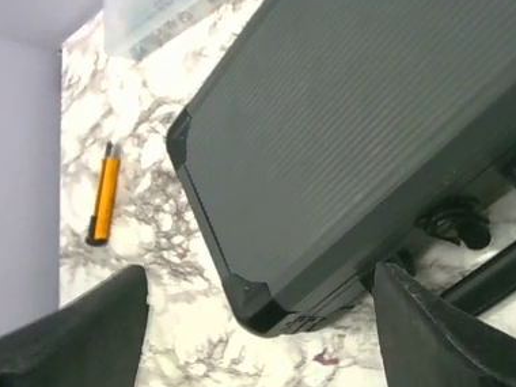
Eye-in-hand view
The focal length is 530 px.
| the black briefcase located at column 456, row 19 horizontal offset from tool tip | right: 3.9 in |
